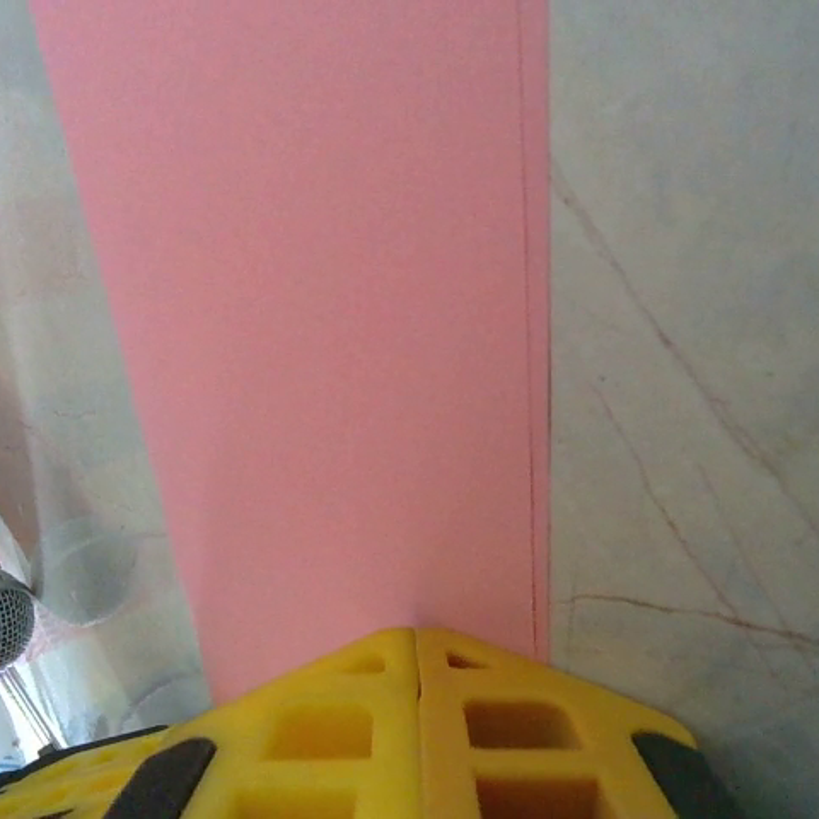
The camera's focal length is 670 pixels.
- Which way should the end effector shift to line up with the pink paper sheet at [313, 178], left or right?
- left
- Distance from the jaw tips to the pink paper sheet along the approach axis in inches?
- approximately 0.4 inches
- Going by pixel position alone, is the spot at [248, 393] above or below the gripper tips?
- above
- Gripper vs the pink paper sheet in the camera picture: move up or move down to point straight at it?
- up
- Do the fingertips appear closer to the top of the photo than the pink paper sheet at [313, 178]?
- no
